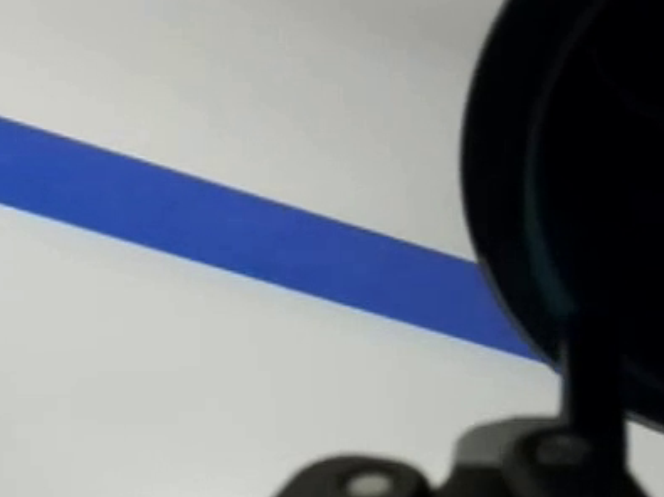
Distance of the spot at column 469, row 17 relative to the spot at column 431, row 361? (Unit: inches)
Estimated: 3.6 inches.
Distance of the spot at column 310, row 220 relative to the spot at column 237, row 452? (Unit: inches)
Estimated: 3.1 inches.
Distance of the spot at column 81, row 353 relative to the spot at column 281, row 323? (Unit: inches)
Estimated: 2.0 inches.
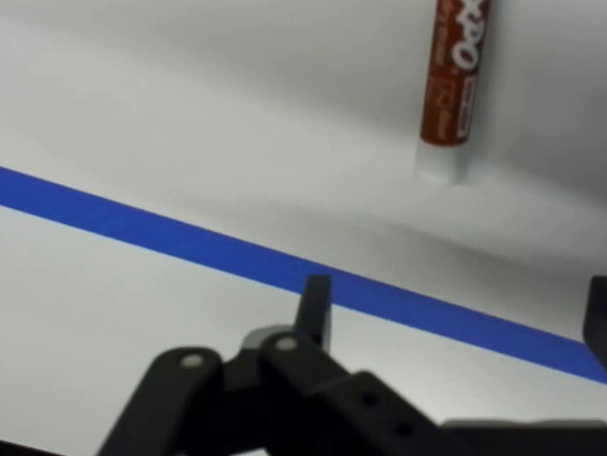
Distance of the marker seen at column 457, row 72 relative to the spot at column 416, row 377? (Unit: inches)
Estimated: 6.8 inches.
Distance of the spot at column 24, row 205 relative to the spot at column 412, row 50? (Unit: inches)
Estimated: 7.3 inches.
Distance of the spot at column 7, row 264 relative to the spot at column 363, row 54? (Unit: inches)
Estimated: 8.3 inches.
